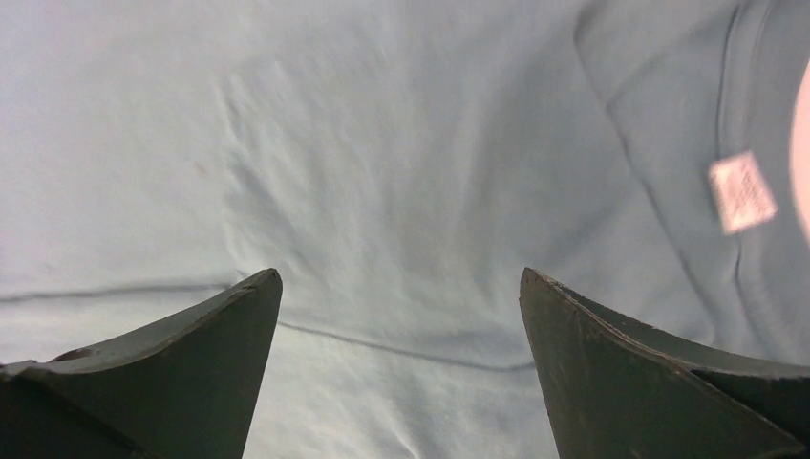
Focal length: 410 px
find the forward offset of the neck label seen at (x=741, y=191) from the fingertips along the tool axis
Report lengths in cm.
3.6 cm
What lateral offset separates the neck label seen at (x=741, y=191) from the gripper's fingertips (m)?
0.139 m to the right
